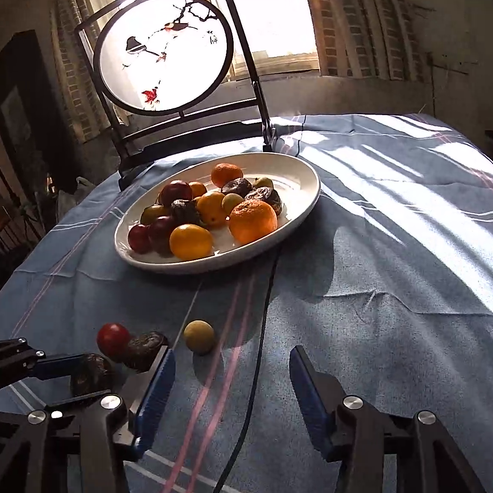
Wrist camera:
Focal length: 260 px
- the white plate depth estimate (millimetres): 312
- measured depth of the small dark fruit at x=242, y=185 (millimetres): 311
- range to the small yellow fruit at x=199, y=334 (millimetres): 186
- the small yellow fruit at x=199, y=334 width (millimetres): 25
